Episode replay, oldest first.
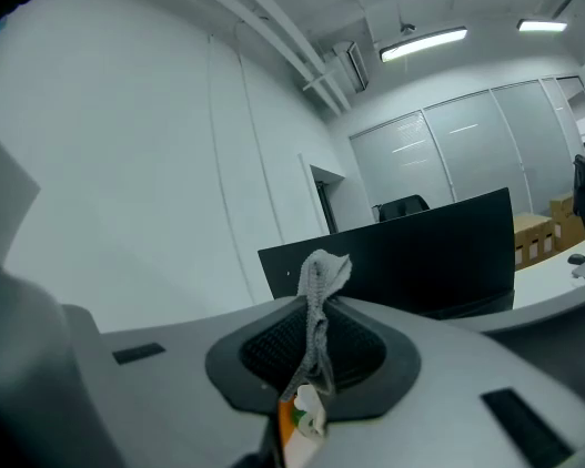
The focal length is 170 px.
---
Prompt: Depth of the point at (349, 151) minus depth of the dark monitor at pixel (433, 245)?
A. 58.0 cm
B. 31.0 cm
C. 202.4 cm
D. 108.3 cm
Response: C. 202.4 cm

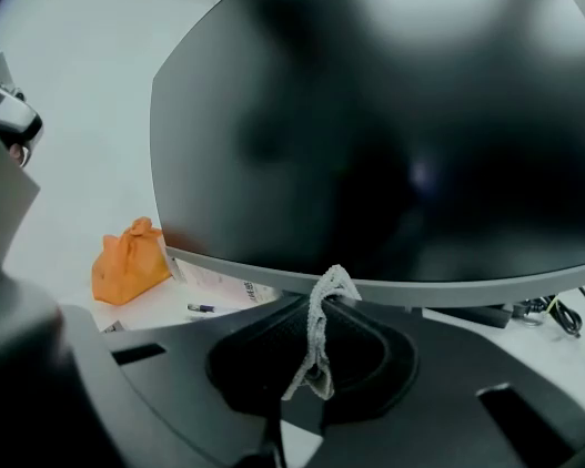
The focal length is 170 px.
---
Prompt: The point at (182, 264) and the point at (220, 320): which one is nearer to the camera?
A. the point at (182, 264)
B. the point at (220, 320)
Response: B. the point at (220, 320)

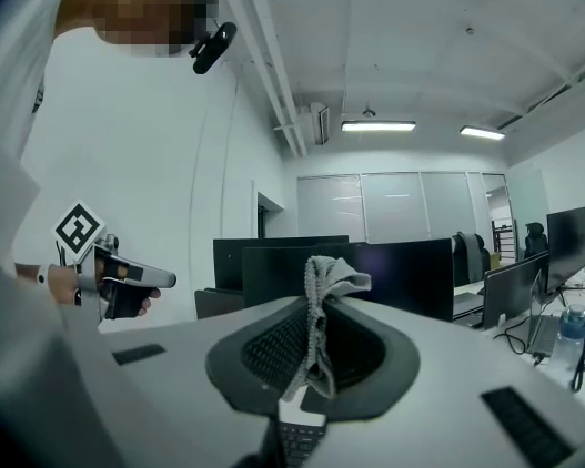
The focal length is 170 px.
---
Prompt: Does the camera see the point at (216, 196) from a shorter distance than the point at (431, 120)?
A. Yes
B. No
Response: A. Yes

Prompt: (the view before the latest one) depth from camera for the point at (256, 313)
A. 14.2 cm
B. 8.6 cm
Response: B. 8.6 cm

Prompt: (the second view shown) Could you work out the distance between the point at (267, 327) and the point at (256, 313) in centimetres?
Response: 1.1 cm

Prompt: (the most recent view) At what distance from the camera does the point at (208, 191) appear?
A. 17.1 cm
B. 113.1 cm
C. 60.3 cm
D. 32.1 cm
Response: B. 113.1 cm

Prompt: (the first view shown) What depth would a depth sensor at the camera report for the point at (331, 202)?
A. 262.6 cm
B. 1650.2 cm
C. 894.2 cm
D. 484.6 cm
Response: A. 262.6 cm

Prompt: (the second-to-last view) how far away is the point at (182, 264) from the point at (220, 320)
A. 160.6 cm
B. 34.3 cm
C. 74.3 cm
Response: B. 34.3 cm

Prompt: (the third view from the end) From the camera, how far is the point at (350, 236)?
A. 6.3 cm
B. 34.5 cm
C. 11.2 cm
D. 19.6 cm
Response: B. 34.5 cm

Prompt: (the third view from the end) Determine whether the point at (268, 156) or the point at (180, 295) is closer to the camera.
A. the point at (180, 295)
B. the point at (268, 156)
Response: A. the point at (180, 295)

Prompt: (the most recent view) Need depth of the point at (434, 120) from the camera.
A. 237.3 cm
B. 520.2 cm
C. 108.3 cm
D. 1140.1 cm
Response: A. 237.3 cm

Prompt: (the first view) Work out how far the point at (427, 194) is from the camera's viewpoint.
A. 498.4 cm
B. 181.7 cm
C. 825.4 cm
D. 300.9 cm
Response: B. 181.7 cm

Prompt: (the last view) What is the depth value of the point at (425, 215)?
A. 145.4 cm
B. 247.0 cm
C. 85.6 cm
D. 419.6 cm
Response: B. 247.0 cm

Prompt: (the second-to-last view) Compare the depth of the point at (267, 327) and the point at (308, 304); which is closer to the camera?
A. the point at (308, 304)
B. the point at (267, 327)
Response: B. the point at (267, 327)

